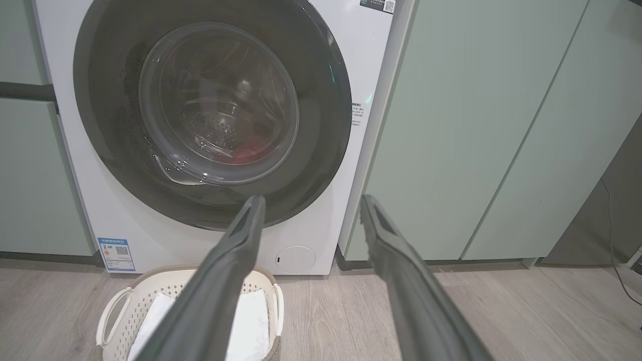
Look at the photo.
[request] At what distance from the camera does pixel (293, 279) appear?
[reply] 74.0 centimeters.
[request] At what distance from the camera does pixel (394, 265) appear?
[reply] 7.3 centimeters.
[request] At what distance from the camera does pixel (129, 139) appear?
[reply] 46.8 centimeters.
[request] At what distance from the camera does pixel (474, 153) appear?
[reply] 63.7 centimeters.
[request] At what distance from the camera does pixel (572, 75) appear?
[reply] 58.4 centimeters.
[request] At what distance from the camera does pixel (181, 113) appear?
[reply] 50.6 centimeters.
